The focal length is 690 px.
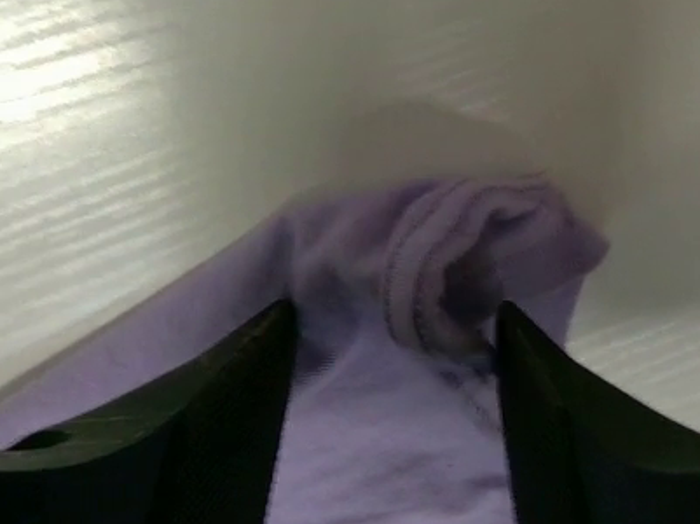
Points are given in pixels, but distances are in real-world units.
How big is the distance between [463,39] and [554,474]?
0.081 meters

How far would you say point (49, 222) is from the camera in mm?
137

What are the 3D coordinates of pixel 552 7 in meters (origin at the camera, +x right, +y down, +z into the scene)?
(0.038, -0.048, 0.125)

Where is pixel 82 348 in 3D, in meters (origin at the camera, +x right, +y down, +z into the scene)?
(-0.056, 0.018, 0.151)

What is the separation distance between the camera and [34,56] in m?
0.122

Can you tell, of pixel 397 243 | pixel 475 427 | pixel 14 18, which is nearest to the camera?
pixel 14 18

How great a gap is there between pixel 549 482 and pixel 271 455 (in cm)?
5.9

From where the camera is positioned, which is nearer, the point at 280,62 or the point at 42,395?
the point at 280,62

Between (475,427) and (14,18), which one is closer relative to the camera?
(14,18)

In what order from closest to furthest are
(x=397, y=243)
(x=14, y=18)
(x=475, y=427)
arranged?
(x=14, y=18)
(x=397, y=243)
(x=475, y=427)

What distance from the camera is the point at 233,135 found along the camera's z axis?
5.19 inches

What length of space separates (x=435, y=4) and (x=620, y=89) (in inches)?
1.69

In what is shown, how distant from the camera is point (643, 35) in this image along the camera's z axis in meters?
0.129

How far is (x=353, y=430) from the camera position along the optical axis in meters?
0.164

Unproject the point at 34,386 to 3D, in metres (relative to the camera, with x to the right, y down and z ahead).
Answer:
(-0.067, 0.026, 0.154)

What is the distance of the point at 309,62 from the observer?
12.6cm

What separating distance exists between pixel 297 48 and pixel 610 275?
0.088 m

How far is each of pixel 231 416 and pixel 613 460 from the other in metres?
0.056

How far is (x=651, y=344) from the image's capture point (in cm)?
16.7

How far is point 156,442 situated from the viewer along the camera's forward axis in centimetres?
7.8

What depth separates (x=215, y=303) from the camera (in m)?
0.147

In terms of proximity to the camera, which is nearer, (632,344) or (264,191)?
(264,191)

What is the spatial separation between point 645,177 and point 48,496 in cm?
13.0
